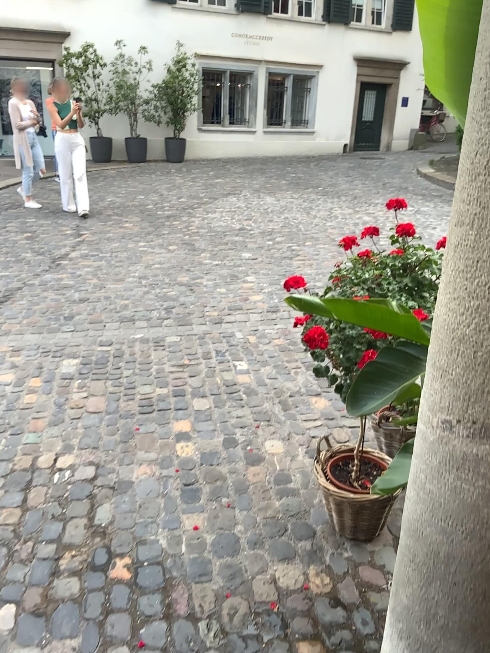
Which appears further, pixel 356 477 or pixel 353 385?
pixel 356 477

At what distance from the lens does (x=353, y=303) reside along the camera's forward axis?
1.32m

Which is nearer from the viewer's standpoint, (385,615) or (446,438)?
(446,438)

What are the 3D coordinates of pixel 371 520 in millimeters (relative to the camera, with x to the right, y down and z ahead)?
(461, 702, 2057)

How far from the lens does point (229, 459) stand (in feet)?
8.53

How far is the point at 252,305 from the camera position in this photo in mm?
4478

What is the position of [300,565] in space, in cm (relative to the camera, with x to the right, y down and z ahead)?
(19, 84, 199)

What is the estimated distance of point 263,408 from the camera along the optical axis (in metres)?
3.03

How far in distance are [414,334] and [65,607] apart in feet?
4.60

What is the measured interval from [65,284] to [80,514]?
3124 millimetres

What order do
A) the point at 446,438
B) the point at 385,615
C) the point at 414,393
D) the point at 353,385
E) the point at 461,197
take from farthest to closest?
the point at 414,393 > the point at 353,385 > the point at 385,615 > the point at 446,438 > the point at 461,197

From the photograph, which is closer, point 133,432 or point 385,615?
point 385,615

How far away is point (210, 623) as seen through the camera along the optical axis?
178cm

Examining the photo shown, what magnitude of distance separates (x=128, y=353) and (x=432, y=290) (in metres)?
2.26

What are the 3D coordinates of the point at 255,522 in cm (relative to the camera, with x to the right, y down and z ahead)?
(4, 76, 220)

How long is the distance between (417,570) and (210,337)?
2973mm

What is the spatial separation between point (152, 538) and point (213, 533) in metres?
0.23

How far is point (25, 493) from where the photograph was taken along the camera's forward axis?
2345 mm

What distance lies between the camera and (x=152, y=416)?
2.96 metres

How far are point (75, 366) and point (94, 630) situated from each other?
199cm

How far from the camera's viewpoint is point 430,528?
1.02 meters

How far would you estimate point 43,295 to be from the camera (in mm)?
4748

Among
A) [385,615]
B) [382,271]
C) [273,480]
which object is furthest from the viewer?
[273,480]
